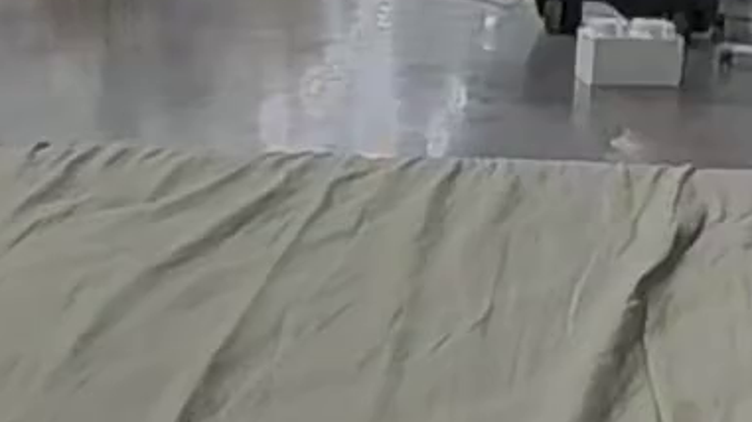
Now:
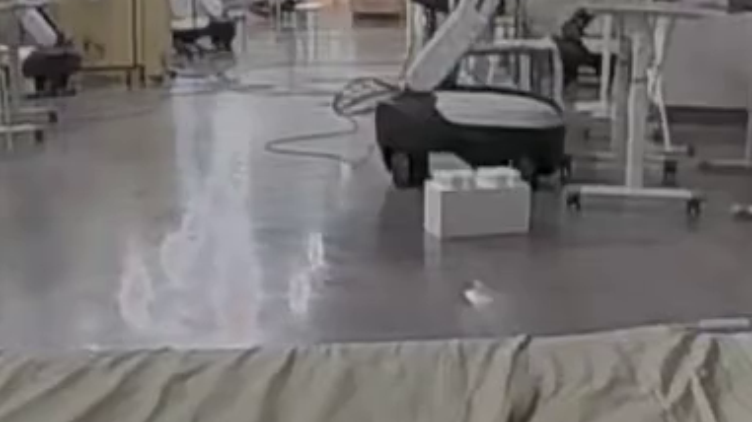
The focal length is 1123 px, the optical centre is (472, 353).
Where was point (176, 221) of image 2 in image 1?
[320, 55]
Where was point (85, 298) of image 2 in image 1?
[227, 123]
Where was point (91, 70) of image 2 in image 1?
out of view
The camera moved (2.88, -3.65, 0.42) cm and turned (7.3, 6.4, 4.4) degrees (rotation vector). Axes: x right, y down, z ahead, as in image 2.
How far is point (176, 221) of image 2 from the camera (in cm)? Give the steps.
Match in image 1: (320, 55)
Lens distortion: too large to triangulate
Depth by eye ≈ 385.6 cm
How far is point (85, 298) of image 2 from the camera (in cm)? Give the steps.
Match in image 1: (227, 123)
Lens distortion: too large to triangulate
Depth by eye ≈ 302.0 cm
